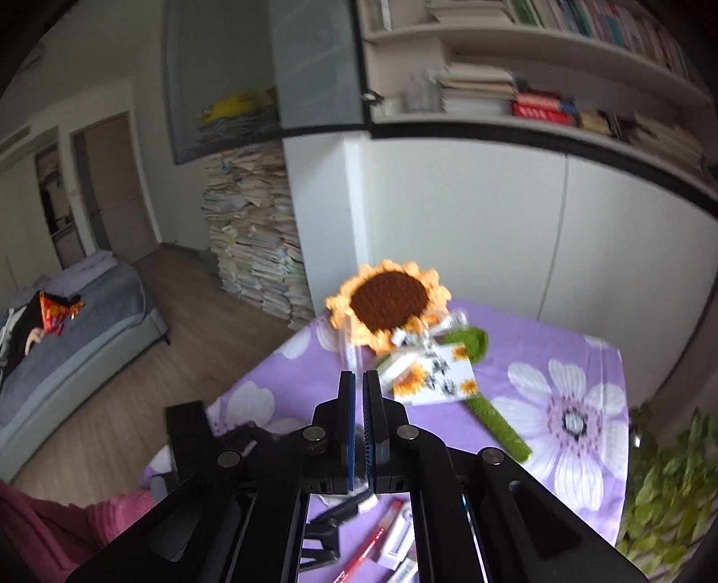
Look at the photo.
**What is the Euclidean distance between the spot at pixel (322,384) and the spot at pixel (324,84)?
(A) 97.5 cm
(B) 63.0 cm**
(B) 63.0 cm

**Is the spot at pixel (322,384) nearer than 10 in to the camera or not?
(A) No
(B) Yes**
(A) No

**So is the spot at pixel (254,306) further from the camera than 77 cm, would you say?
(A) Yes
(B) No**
(A) Yes

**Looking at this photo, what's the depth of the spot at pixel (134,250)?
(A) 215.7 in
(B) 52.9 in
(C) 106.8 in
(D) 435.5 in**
(C) 106.8 in

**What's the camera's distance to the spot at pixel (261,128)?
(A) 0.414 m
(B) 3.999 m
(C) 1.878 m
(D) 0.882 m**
(A) 0.414 m

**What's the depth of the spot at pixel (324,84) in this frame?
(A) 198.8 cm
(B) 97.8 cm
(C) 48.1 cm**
(C) 48.1 cm

